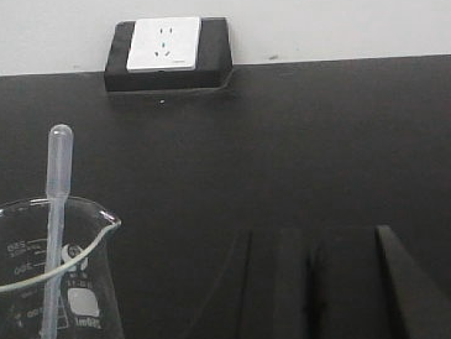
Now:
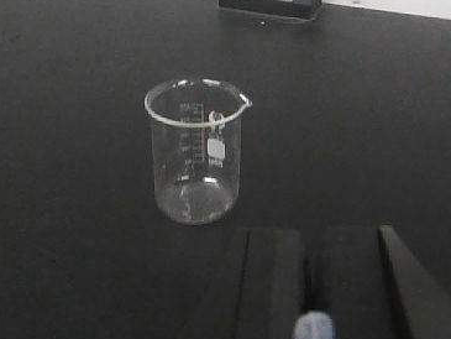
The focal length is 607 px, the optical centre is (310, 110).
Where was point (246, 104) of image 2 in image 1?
[111, 225]
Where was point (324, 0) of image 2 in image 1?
[234, 62]
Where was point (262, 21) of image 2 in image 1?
[162, 100]
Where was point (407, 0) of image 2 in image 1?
[331, 45]
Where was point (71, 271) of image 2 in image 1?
out of view
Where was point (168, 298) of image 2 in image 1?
out of view
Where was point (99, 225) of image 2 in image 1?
out of view
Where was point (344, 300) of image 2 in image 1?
on the gripper
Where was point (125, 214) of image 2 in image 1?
out of view
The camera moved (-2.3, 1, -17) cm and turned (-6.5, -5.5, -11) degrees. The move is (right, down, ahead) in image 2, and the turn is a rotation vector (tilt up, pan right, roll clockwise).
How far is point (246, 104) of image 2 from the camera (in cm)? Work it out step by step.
In image 1: (111, 225)
Lens distortion: small
With the camera's turn undone = (111, 225) rotated by (6.5, 5.5, 11) degrees = (164, 120)
Shift in x = 164 − 246 = -82 px
Pixels from centre = 164 − 310 = -146 px
Depth = (focal length × move right − pixels from centre × move ahead) / shift = (607 × (-2.3) − (-146) × (-17)) / (-82) = (-1396.1 − 2482) / (-82) = -3878.1 / (-82) = 47.3 cm
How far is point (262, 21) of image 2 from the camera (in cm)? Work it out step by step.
In image 1: (162, 100)
Lens distortion: small
With the camera's turn undone = (162, 100) rotated by (6.5, 5.5, 11) degrees = (232, 9)
Shift in x = 232 − 262 = -30 px
Pixels from centre = 232 − 310 = -78 px
Depth = (focal length × move right − pixels from centre × move ahead) / shift = (607 × (-2.3) − (-78) × (-17)) / (-30) = (-1396.1 − 1326) / (-30) = -2722.1 / (-30) = 90.7 cm
